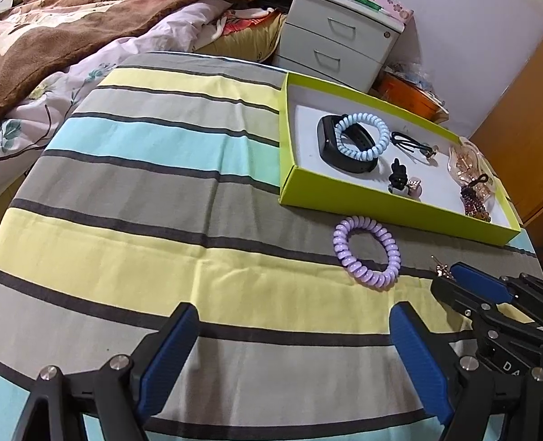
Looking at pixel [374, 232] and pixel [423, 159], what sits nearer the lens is pixel [374, 232].
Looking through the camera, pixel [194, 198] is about 17.4cm away.
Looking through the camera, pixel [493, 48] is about 81.8cm away.
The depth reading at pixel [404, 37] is 101.2cm.
